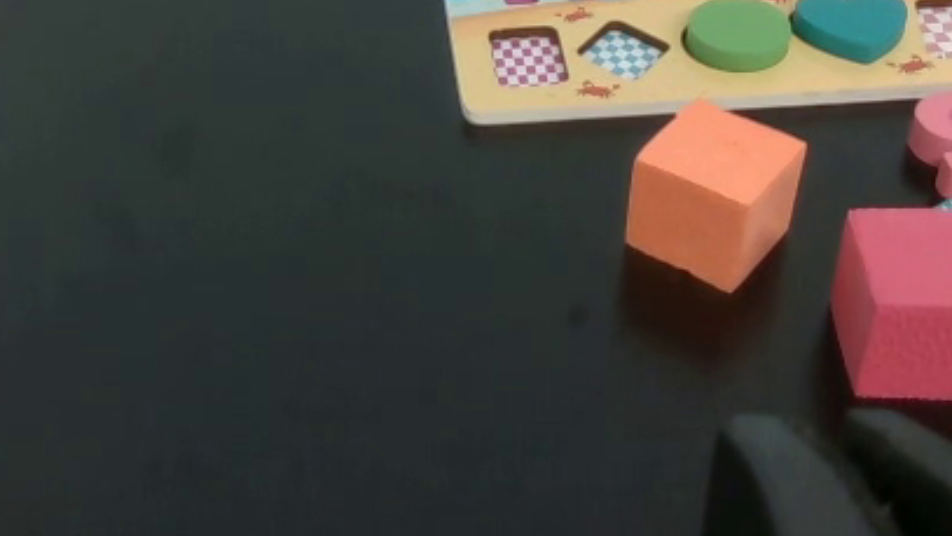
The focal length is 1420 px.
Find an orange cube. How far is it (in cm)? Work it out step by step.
Location: (714, 190)
Endpoints: (634, 163), (786, 225)
Apparent size = √((786 − 634)² + (225 − 163)²) = 164 px
Actual size ≈ 4.8 cm
Distance = focal length × actual size / apparent size = 1420 × 4.8 / 164 = 41.6 cm
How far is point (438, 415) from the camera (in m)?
0.378
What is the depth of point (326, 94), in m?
0.494
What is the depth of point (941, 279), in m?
0.362
